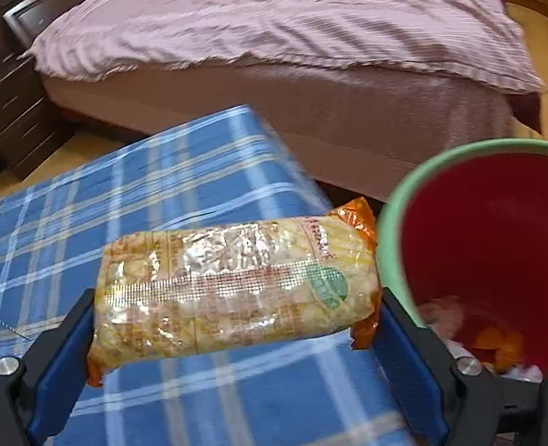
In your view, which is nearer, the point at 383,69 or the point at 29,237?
the point at 29,237

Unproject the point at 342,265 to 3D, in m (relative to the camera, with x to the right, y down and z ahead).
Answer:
(0.021, 0.013, 0.106)

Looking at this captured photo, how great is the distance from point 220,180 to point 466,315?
0.342 m

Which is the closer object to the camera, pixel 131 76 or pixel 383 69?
pixel 383 69

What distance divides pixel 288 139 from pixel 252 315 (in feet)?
2.579

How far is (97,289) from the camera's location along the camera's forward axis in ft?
0.325

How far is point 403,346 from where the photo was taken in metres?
0.089

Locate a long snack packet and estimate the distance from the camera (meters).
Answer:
[234, 287], 0.100 meters

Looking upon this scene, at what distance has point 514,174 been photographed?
276 mm

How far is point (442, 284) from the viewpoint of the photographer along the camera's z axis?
0.389 meters

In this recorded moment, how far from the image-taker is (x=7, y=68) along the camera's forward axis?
4.466 ft

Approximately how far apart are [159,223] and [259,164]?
0.368 feet

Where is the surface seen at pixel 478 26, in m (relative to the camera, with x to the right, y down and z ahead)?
(0.405, -0.361, 0.534)

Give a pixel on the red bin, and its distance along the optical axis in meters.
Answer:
(528, 257), 0.314 meters

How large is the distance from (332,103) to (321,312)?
0.680 meters

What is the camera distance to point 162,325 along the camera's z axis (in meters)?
0.093

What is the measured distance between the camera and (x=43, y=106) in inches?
58.09

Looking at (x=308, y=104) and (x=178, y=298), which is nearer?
(x=178, y=298)

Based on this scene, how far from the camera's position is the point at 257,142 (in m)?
0.377
